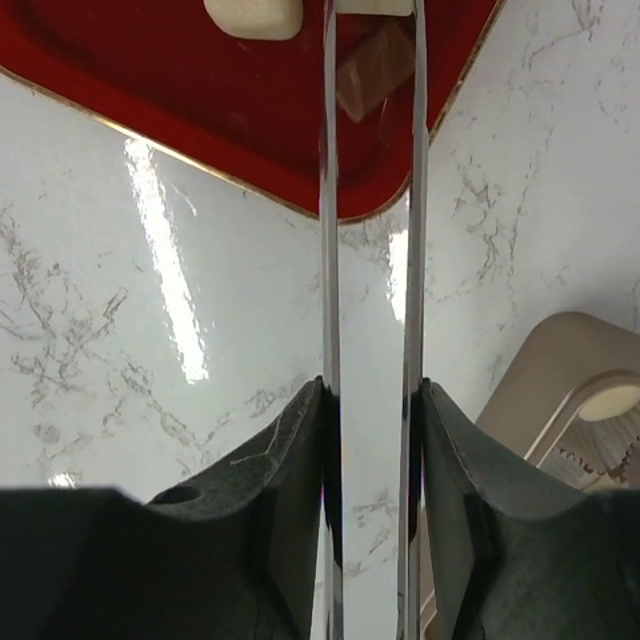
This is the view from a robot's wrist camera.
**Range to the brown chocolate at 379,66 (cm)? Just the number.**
18.3

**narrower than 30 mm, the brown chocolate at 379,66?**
Yes

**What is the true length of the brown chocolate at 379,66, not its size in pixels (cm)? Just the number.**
3.2

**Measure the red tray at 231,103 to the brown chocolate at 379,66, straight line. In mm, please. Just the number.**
60

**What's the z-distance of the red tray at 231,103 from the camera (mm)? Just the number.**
201

